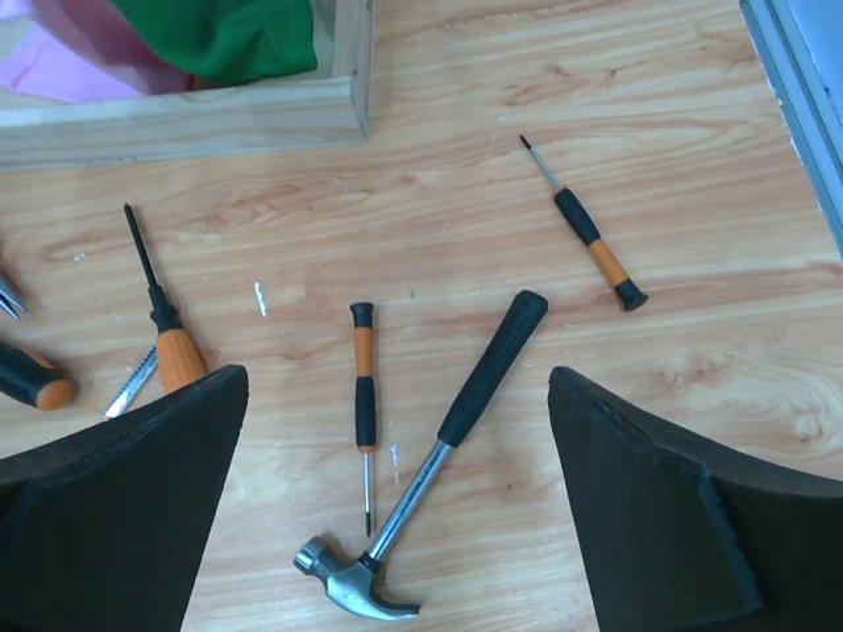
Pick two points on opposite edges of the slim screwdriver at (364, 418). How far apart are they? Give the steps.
Actual size ≈ 14.1 cm
Edges: (362, 303), (367, 536)
Apparent size = sqrt((367 - 362)^2 + (536 - 303)^2) = 233 px
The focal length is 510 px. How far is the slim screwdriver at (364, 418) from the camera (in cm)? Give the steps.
Distance from the camera = focal length * actual size / apparent size = 510 * 14.1 / 233 = 30.9 cm
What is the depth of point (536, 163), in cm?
36.2
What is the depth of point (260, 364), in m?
0.34
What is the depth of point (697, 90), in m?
0.36
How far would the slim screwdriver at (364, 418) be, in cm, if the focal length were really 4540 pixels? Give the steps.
Distance from the camera = focal length * actual size / apparent size = 4540 * 14.1 / 233 = 274.7 cm
